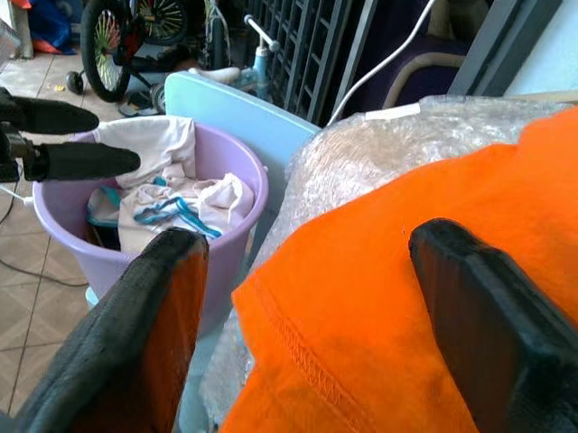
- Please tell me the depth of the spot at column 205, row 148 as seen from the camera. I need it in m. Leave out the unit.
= 0.647
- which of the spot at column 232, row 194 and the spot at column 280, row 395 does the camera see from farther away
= spot at column 232, row 194
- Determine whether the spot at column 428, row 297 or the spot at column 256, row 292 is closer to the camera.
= spot at column 428, row 297
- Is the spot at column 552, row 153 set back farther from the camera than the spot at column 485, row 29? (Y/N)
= N
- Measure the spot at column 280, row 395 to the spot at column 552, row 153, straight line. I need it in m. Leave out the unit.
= 0.107
